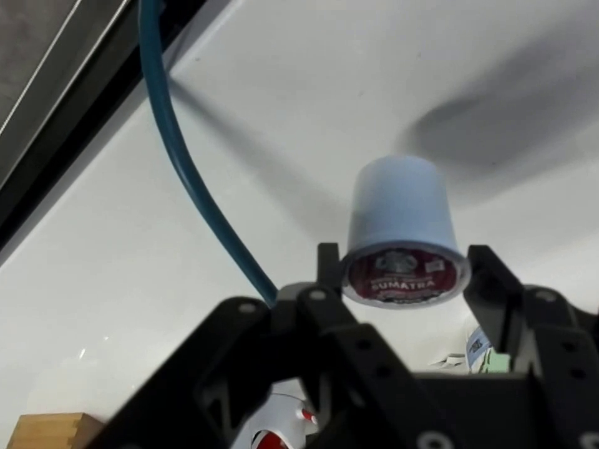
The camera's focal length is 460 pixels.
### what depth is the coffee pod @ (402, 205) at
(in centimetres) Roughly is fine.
Close to 16 centimetres.

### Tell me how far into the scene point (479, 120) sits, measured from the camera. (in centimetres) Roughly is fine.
Roughly 21 centimetres.

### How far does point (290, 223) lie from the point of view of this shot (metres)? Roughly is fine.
Point (290, 223) sits about 0.28 metres away.

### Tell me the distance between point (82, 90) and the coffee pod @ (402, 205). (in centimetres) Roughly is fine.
My estimate is 22 centimetres.

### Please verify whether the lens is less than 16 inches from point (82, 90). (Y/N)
Y

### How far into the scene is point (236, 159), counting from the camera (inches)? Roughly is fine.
Looks like 9 inches.

